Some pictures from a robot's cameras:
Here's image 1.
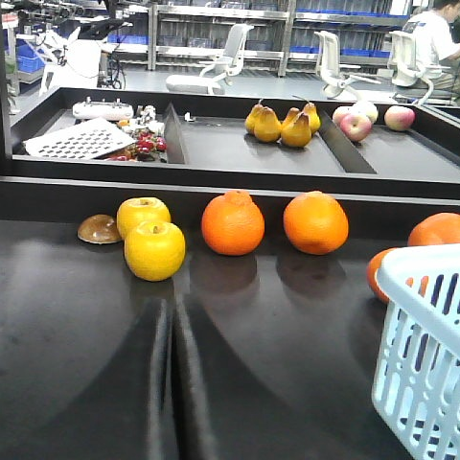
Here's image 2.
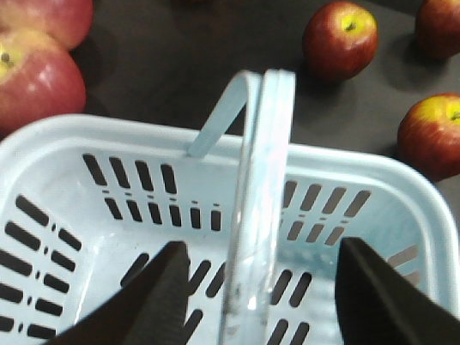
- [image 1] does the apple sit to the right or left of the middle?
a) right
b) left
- a) right
